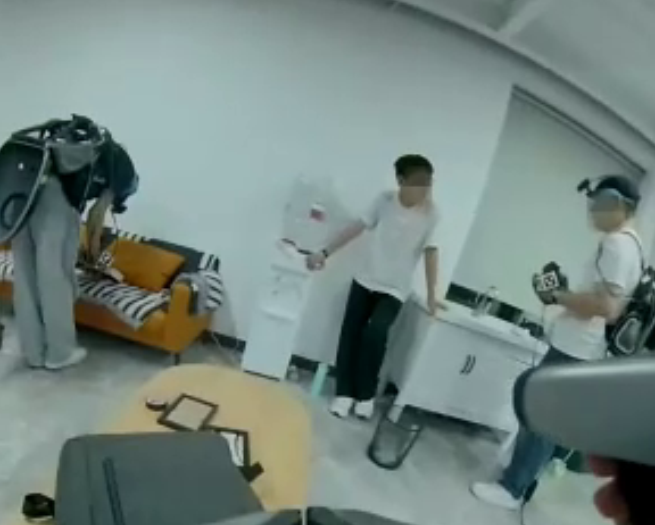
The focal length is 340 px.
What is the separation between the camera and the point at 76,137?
4.146 ft

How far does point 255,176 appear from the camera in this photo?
216.9cm

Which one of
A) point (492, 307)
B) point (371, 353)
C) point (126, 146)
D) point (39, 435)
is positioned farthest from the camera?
point (492, 307)

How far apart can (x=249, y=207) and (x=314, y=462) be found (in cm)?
156.0

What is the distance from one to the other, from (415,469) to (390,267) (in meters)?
1.068

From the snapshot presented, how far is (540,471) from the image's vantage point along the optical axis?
1.297 metres

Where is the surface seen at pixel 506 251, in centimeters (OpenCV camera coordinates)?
(130.3, -12.4, 243.1)

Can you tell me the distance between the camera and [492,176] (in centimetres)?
238.8

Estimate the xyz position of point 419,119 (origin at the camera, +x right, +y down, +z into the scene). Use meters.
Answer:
(0.580, -0.922, 2.183)

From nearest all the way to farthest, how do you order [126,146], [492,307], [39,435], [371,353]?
[39,435]
[371,353]
[126,146]
[492,307]

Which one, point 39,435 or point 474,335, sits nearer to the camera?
point 39,435

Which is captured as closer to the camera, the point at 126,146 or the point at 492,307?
the point at 126,146

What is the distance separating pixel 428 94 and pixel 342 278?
1313mm

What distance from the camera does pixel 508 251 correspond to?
243.0cm

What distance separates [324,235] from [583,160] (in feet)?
7.077

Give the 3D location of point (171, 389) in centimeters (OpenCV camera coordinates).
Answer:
(-41.8, 32.7, 81.2)

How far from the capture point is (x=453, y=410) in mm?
1881

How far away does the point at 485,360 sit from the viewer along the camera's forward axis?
73.66 inches

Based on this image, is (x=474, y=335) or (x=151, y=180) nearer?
(x=474, y=335)

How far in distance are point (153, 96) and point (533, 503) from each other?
10.862ft

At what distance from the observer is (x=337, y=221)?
2210 mm

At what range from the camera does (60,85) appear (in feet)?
6.645

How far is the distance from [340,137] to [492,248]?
4.287ft
